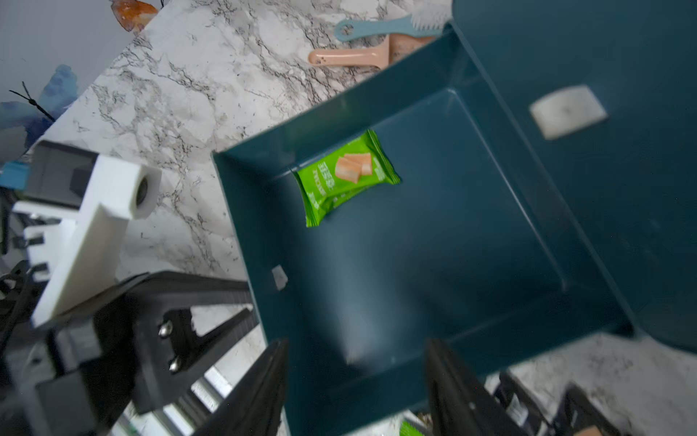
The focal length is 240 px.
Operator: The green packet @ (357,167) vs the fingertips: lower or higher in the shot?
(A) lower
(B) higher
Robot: (B)
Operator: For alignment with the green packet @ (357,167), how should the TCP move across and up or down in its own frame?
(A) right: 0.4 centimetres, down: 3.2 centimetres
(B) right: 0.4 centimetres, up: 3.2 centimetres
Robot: (B)
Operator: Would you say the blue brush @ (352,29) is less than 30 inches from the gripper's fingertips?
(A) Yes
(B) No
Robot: (A)
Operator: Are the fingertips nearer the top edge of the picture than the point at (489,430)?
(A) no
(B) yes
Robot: (B)
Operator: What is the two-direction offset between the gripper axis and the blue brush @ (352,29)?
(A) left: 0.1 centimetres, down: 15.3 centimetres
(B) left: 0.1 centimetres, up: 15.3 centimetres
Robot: (B)
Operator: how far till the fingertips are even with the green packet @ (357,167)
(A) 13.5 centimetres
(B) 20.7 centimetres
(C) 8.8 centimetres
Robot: (A)
